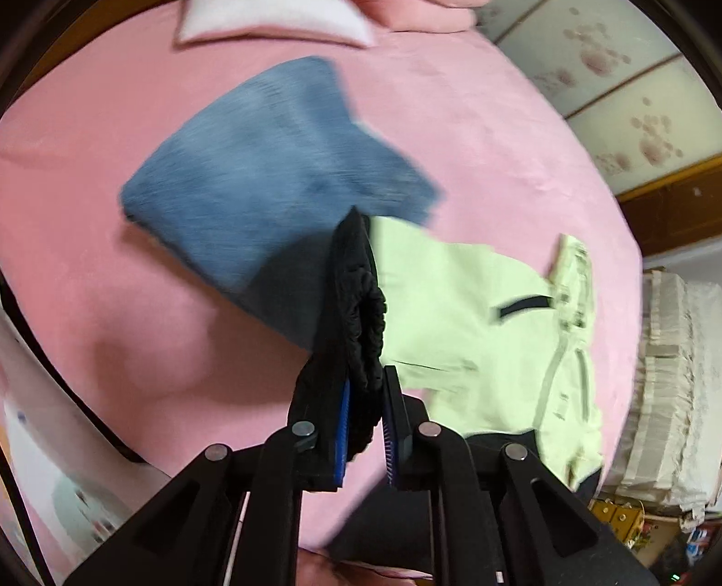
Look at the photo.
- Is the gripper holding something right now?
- Yes, it has a piece of dark fabric pinched between its jaws.
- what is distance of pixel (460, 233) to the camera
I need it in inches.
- 16.9in
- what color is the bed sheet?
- The bed sheet is pink.
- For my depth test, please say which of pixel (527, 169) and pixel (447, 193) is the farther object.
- pixel (527, 169)
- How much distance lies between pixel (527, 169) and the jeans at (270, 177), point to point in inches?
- 26.6in
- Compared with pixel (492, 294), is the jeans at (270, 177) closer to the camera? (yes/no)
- yes
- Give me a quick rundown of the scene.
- The gripper is over a bed with a pink sheet, holding some dark fabric. A folded denim item and a pale jacket-like garment are laid out on the bed, with pillows at the far edge. Off to the right there's a stack of whitish frilly fabric and some clutter.
